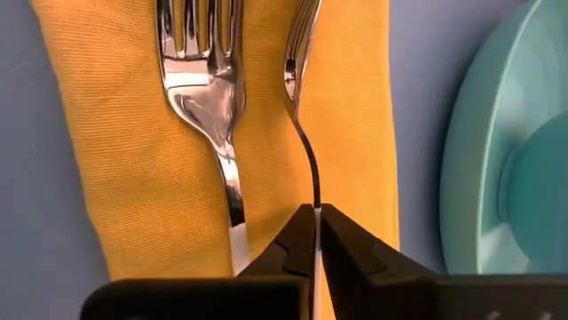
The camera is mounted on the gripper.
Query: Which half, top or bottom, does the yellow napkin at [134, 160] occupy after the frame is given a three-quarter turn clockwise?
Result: bottom
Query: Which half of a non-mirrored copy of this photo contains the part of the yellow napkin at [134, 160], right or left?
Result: left
